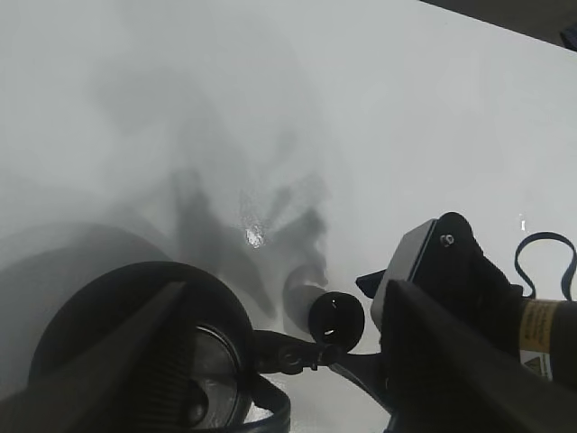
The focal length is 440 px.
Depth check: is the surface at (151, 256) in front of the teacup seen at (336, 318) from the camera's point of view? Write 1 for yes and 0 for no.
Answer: 1
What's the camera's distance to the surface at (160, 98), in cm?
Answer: Seen from the camera, the surface at (160, 98) lies at a depth of 34.0 cm.
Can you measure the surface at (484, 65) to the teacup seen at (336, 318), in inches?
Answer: Between the surface at (484, 65) and the teacup seen at (336, 318), the distance is 15.3 in.
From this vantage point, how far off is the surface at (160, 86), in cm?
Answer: The camera is separated from the surface at (160, 86) by 34.1 cm.
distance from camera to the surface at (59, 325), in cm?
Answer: Along the camera's viewing axis, the surface at (59, 325) is 25.5 cm out.
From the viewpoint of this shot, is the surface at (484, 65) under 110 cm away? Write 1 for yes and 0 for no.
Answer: 1
